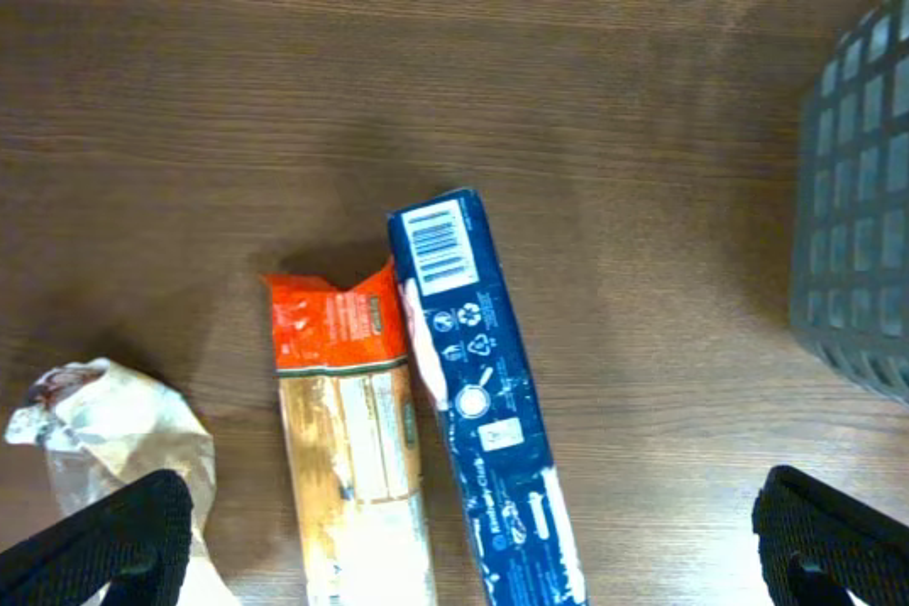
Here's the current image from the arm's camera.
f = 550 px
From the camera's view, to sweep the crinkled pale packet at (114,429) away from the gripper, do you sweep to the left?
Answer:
Yes
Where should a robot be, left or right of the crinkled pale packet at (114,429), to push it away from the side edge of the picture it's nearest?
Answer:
Left
